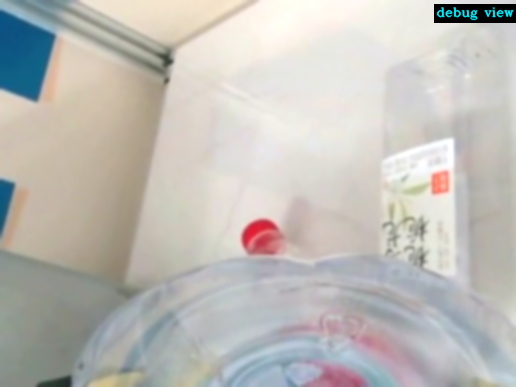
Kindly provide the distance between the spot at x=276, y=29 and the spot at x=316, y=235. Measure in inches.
9.8

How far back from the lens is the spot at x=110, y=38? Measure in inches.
31.8

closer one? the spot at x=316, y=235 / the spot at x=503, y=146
spot at x=503, y=146

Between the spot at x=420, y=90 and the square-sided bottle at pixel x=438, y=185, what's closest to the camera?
square-sided bottle at pixel x=438, y=185

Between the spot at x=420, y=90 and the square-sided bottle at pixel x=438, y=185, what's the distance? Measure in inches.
4.9

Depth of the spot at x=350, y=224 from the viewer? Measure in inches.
17.3

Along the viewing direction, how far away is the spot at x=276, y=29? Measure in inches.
23.9

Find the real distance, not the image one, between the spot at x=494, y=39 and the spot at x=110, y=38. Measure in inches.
22.3

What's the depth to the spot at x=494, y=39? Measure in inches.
15.1

